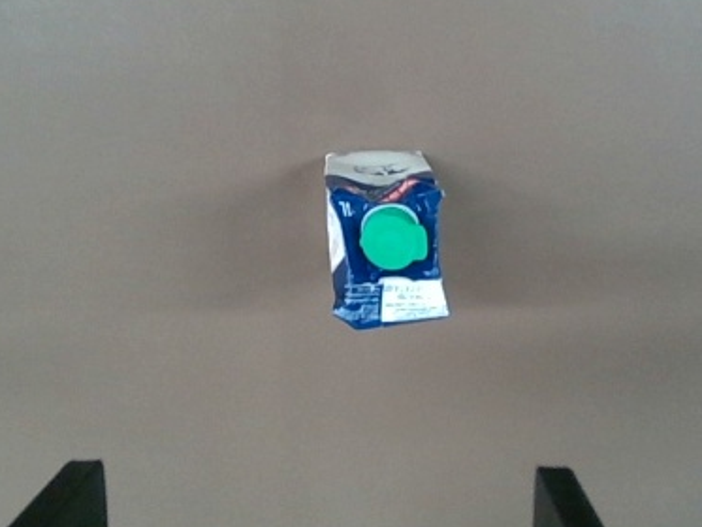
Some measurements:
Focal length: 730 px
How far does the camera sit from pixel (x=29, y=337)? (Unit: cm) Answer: 60.5 cm
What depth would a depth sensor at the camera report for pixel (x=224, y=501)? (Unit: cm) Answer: 64.3 cm
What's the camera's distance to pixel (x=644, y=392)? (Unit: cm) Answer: 61.5 cm
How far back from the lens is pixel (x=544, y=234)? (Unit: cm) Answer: 58.0 cm
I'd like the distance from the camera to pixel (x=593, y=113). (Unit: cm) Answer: 55.5 cm
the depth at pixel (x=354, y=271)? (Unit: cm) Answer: 39.0 cm
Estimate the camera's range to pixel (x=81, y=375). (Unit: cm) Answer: 61.3 cm
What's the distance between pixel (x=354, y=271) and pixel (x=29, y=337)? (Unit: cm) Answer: 34.5 cm
